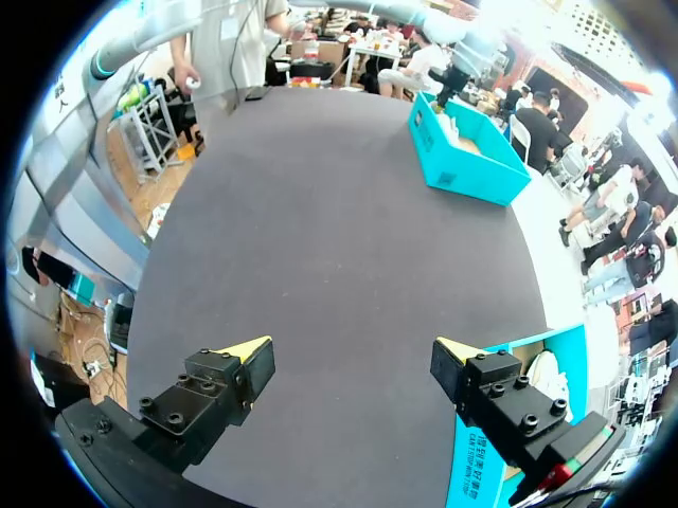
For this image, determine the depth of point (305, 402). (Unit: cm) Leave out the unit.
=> 28.7
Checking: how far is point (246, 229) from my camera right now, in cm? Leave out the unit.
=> 40.2
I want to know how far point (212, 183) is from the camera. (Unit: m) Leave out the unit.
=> 0.439
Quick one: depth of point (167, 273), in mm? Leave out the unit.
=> 329
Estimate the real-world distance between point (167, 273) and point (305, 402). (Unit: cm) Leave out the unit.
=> 35.6
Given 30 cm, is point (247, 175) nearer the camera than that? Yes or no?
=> no
